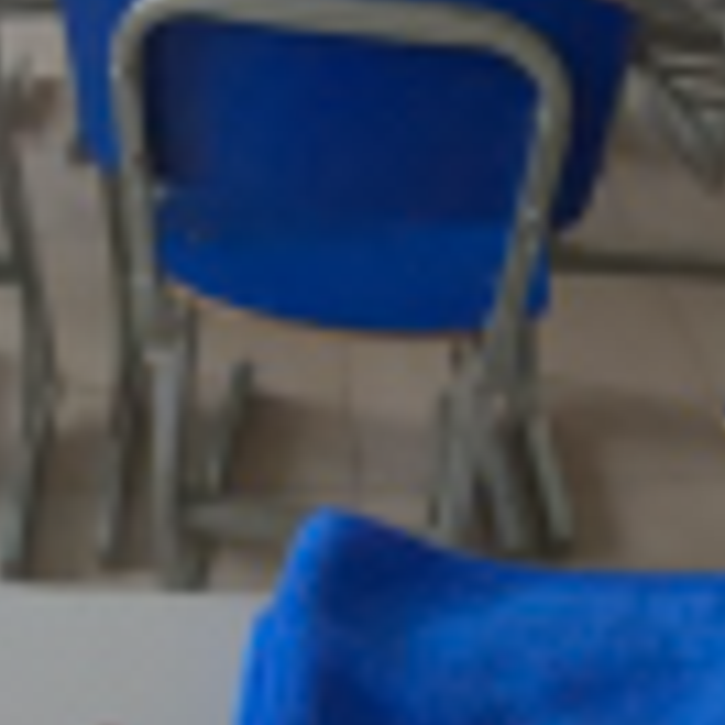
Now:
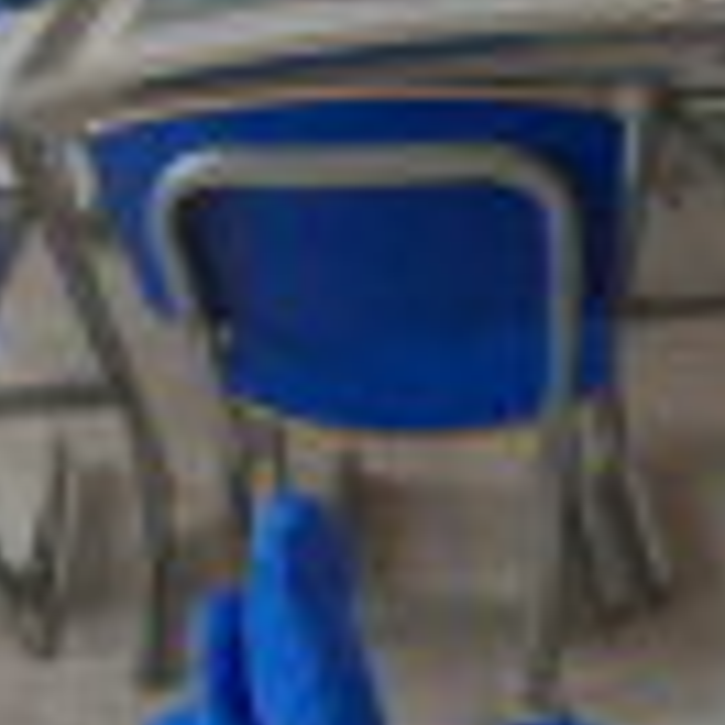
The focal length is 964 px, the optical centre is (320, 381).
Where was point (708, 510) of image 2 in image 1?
[608, 471]
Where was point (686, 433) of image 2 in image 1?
[591, 393]
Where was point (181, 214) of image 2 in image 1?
[145, 48]
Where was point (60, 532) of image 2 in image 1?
out of view
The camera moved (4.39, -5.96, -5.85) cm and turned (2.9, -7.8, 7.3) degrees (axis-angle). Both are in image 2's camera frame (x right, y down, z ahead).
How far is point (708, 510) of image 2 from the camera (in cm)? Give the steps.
Match in image 1: (608, 471)
Lens distortion: too large to triangulate
Depth ≈ 135.2 cm
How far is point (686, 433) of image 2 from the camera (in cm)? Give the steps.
Match in image 1: (591, 393)
Lens distortion: too large to triangulate
Depth ≈ 148.3 cm
